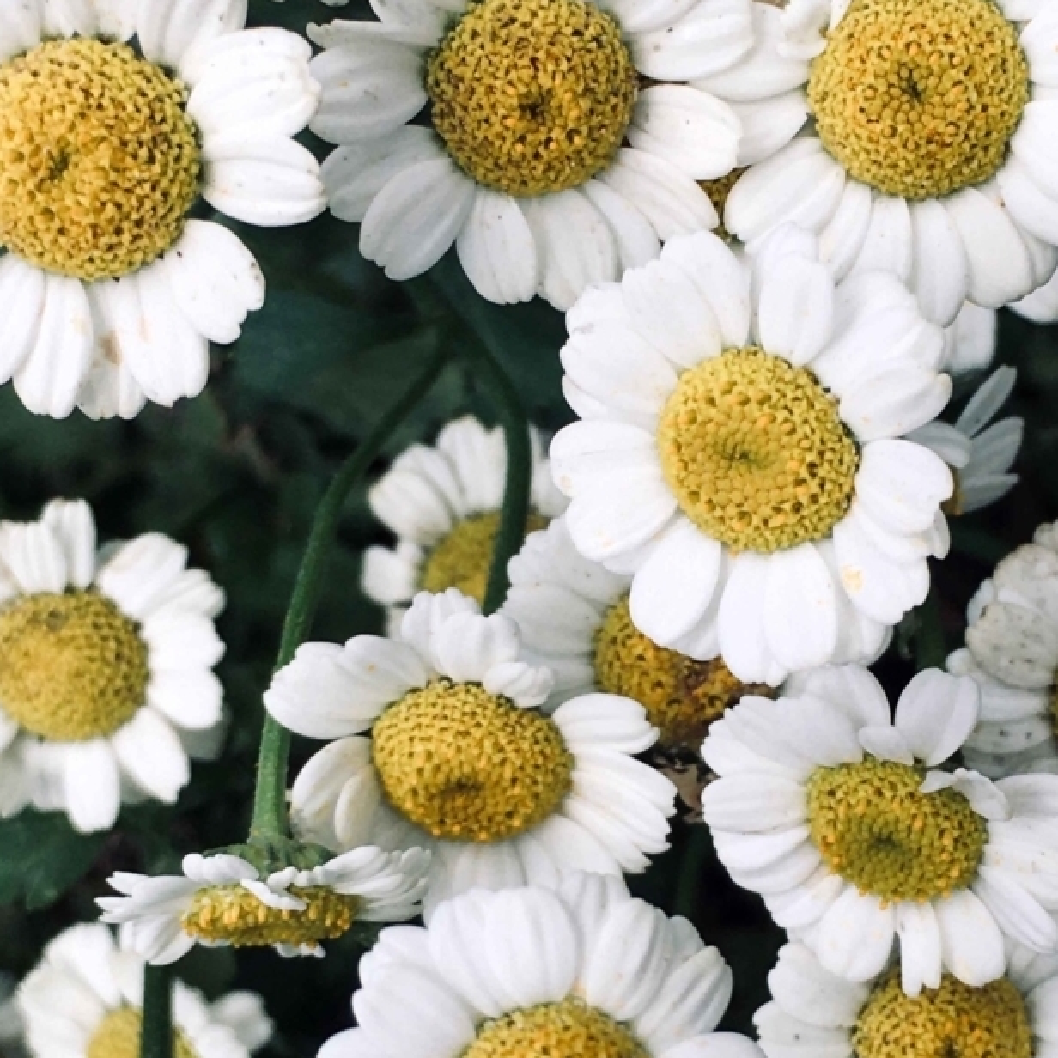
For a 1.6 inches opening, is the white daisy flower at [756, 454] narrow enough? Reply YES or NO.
YES
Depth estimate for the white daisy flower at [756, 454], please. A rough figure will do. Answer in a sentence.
Its depth is about 5 inches.
